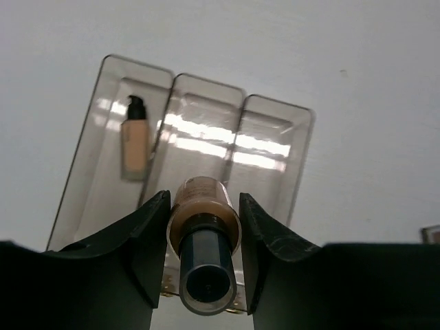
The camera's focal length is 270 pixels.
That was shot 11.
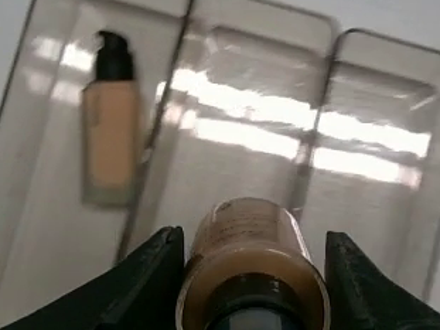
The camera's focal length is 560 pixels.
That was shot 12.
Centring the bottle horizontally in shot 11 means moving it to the right.
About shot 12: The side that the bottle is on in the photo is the left.
